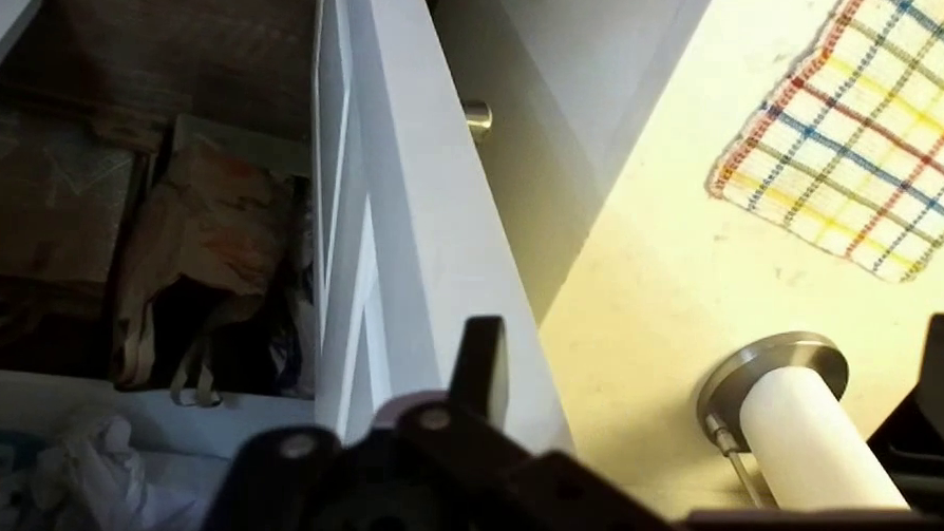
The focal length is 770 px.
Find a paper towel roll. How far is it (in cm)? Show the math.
Pixel: (825, 474)
Opposite edges: (770, 486), (855, 429)
Apparent size = √((855 - 770)² + (486 - 429)²) = 102 px
True size ≈ 10.2 cm
Distance from the camera = focal length · true size / apparent size = 770 · 10.2 / 102 = 77.0 cm
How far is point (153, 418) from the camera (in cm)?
111.0
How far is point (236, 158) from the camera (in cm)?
126.1
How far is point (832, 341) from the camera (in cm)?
82.0
